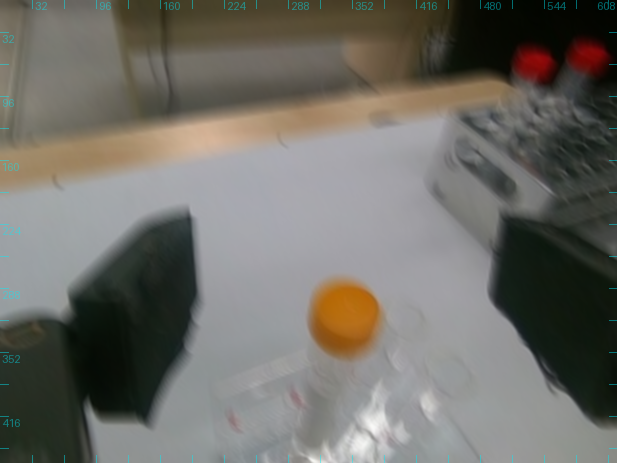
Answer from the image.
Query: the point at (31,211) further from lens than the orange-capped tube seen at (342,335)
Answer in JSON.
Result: {"estimate": true}
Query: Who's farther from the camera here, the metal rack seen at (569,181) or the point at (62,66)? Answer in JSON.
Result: {"estimate": "point at (62,66)"}
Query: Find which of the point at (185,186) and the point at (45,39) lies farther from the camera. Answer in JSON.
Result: {"estimate": "point at (45,39)"}
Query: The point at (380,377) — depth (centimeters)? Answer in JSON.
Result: {"estimate_cm": 16.7}
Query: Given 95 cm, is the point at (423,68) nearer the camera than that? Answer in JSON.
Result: {"estimate": false}
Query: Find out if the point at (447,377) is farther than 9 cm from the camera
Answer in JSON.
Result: {"estimate": true}
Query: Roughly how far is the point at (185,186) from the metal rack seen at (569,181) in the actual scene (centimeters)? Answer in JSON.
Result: {"estimate_cm": 28.2}
